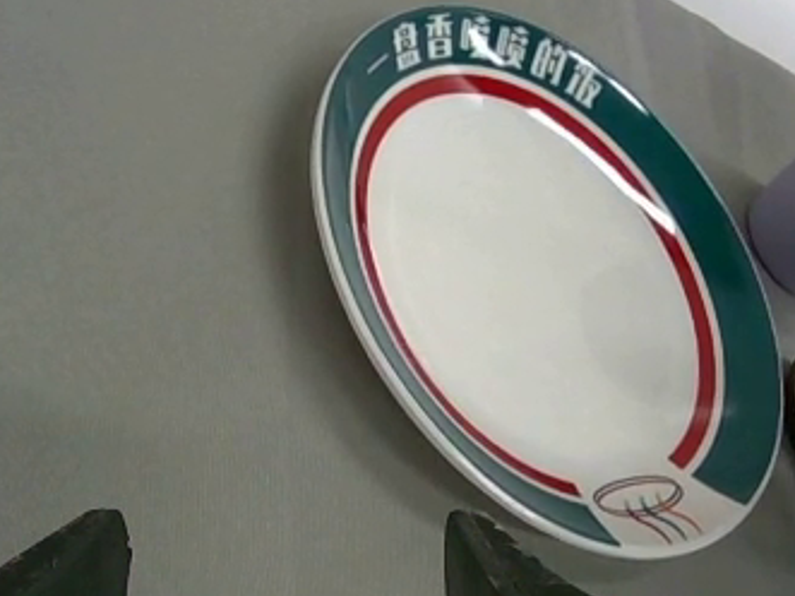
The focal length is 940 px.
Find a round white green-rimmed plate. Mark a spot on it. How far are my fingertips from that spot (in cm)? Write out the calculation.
Where the fingertips would meet: at (298, 531), depth ≈ 14.9 cm
Round white green-rimmed plate: at (539, 265), depth ≈ 32.5 cm
Forward = object depth - fingertip depth = 32.5 - 14.9 = 17.6 cm
Right of the fingertips ≈ 7.6 cm
Down from the fingertips ≈ -7.3 cm
Total distance = sqrt(forward^2 + right^2 + down^2) = sqrt(17.6^2 + 7.6^2 + (-7.3)^2) = 20.5 cm
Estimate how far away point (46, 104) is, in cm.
24.3
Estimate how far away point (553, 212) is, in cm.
33.9
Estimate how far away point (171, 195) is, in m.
0.256
